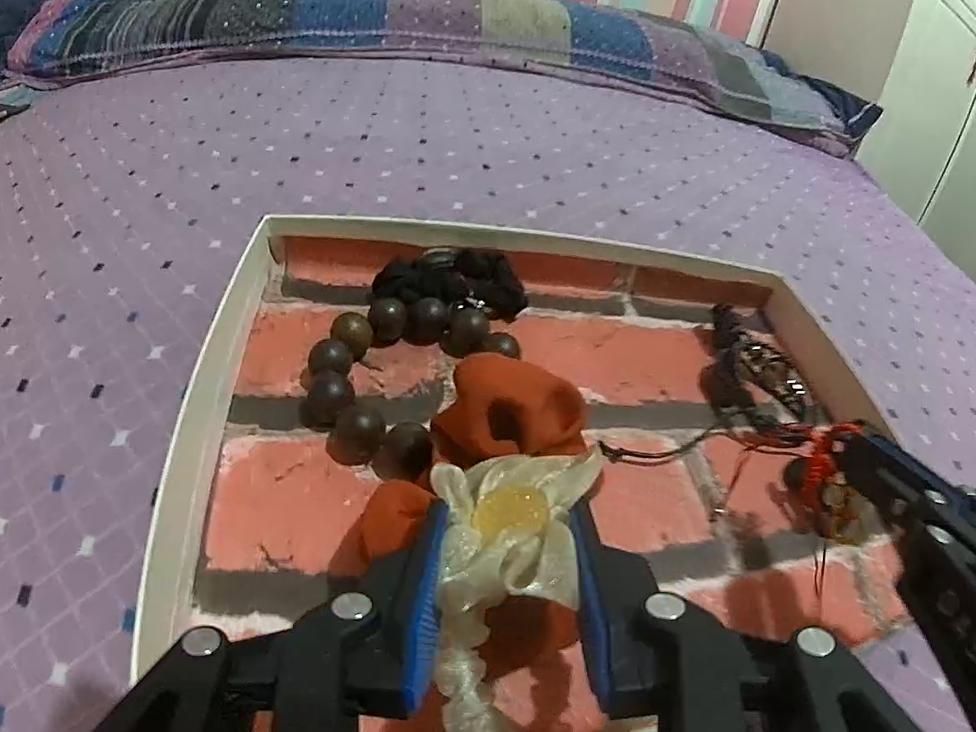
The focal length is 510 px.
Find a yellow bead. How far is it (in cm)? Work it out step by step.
Position in the image: (514, 505)
Opposite edges: (472, 520), (547, 504)
Apparent size = √((547 − 472)² + (520 − 504)²) = 77 px
Actual size ≈ 1.7 cm
Distance from the camera = focal length × actual size ÷ apparent size = 510 × 1.7 ÷ 77 = 11.3 cm
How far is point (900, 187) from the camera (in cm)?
102.0
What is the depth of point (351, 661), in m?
0.066
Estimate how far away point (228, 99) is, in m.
0.480
